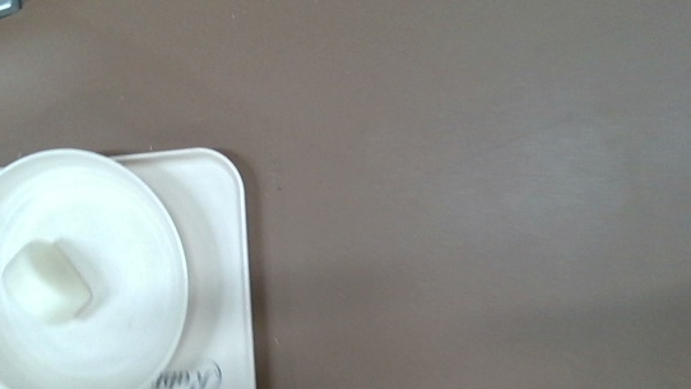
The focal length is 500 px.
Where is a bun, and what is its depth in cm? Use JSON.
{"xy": [49, 277], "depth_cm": 35.5}
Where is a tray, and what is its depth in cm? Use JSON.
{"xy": [222, 232], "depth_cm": 35.7}
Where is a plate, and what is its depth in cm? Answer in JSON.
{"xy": [130, 323], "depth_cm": 37.3}
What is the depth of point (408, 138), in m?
0.335
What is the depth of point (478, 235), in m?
0.329
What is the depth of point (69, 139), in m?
0.384
